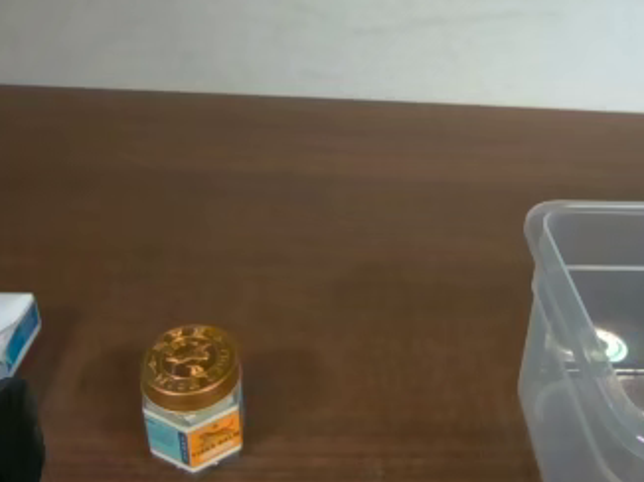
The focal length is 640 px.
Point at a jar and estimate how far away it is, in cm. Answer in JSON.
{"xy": [192, 398], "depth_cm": 25.1}
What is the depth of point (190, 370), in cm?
25.7
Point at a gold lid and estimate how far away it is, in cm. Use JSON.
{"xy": [192, 356], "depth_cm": 26.2}
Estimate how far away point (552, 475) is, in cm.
26.7
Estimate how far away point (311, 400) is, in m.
0.310
